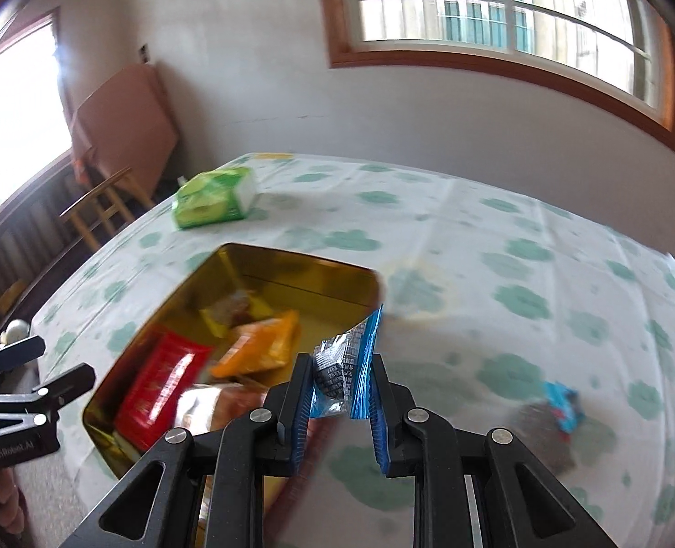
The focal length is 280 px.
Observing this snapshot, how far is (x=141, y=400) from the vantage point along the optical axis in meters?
0.168

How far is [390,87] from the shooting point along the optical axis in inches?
37.76

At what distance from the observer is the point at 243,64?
3.895 ft

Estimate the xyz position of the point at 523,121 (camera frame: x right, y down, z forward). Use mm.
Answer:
(681, -575, 753)

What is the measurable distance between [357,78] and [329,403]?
1.274m

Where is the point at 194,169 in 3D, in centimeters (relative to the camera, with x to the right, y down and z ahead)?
(-116.5, -87.2, 198.1)

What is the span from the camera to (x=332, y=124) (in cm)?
120.4

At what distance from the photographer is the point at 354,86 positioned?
103.0 centimetres

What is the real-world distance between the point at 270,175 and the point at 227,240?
0.758ft

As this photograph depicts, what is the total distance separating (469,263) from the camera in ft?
0.962

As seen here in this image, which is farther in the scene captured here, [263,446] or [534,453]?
[534,453]

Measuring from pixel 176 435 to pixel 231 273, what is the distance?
0.817ft

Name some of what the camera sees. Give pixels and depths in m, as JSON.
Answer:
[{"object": "small snack packet", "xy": [343, 368], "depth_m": 0.102}]

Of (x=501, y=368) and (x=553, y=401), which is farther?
(x=501, y=368)

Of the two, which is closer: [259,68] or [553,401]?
[553,401]

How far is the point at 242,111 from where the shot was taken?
4.611 ft

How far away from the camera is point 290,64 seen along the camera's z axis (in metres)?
1.089

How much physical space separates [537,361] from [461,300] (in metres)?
0.097
